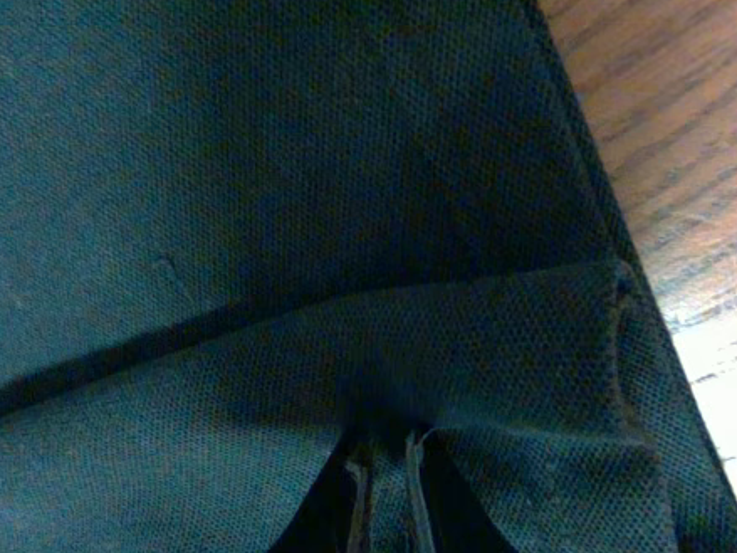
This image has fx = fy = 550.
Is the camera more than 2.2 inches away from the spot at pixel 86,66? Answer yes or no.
yes
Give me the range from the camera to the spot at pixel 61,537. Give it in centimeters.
approx. 12.0 centimeters
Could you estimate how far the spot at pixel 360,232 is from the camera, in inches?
approx. 3.4 inches
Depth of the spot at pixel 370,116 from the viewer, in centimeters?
approx. 7.9 centimeters
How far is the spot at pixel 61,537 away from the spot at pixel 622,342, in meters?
approx. 0.122 meters
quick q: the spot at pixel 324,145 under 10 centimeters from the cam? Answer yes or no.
yes
